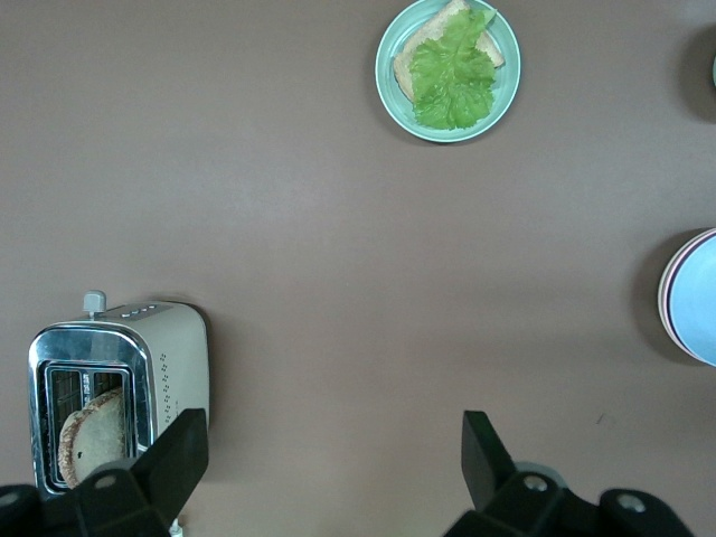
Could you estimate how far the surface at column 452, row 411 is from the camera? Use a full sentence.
The depth of the surface at column 452, row 411 is 65.2 centimeters.

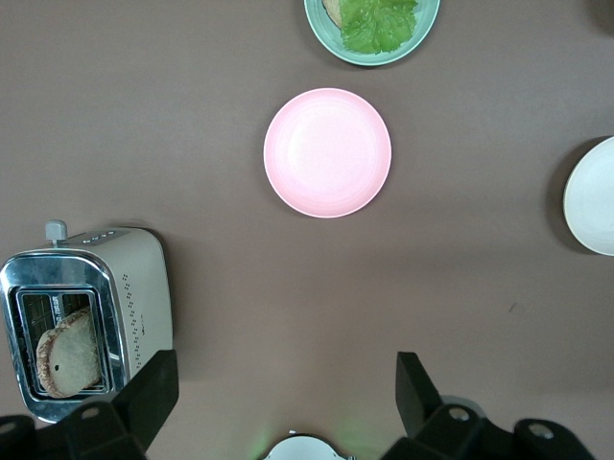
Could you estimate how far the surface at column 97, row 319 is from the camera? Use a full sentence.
The depth of the surface at column 97, row 319 is 49.4 centimeters.

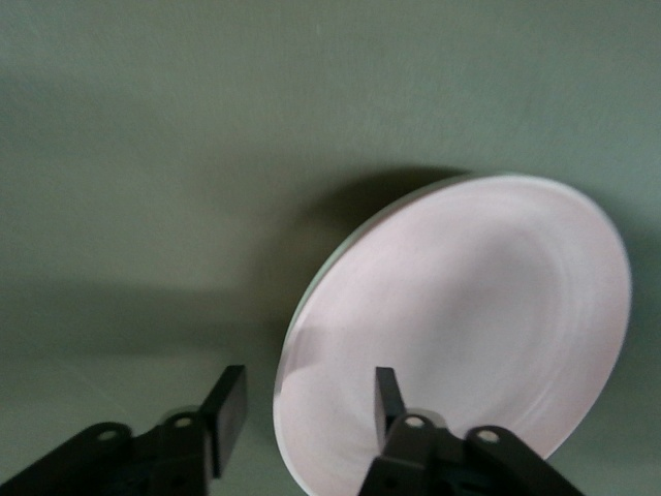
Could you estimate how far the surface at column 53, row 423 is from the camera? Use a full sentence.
The depth of the surface at column 53, row 423 is 17.7 centimeters.

